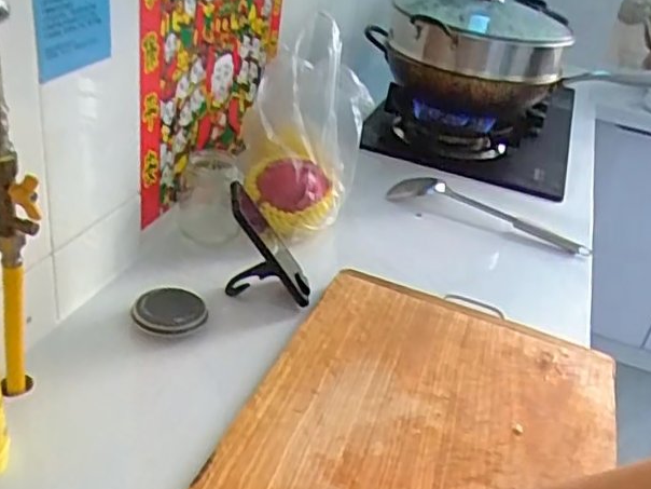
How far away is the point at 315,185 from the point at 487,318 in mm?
289

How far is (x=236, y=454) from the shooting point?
59.2cm

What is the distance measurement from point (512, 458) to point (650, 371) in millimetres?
1834

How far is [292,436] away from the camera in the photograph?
0.619 meters

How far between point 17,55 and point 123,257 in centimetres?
28.8

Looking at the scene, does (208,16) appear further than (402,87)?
No

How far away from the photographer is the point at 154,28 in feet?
2.423

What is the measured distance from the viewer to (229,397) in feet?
2.409

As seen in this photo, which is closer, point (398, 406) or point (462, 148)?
point (398, 406)

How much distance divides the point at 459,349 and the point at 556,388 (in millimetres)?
110

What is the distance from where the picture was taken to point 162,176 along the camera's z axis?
33.82 inches

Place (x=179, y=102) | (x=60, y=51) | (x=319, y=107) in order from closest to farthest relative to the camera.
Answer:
(x=60, y=51), (x=179, y=102), (x=319, y=107)

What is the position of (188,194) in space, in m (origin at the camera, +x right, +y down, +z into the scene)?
(-0.182, -0.066, 0.885)

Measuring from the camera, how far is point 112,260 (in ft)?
2.559

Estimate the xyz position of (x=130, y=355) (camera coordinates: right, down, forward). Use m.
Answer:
(-0.204, 0.117, 0.704)

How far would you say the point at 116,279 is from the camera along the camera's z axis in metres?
0.794

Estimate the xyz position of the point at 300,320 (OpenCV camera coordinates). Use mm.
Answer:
(-30, 89, 794)

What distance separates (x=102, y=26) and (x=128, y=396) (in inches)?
14.69

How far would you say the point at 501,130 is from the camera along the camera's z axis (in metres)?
1.355

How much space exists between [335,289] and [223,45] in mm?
364

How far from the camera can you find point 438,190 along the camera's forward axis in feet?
3.598

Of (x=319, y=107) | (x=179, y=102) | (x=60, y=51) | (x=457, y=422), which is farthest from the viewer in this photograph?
(x=319, y=107)

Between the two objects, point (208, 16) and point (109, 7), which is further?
point (208, 16)
